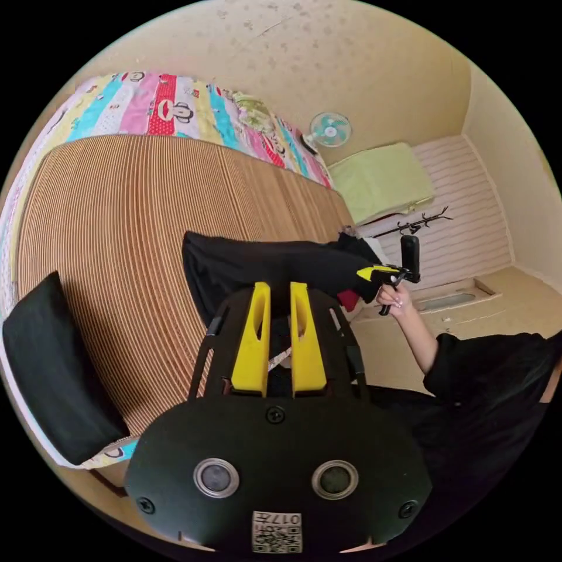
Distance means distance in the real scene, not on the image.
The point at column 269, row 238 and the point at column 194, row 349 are 39.3 cm apart.
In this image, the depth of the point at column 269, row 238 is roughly 52.5 cm.
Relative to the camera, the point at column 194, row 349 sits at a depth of 30.9 cm.
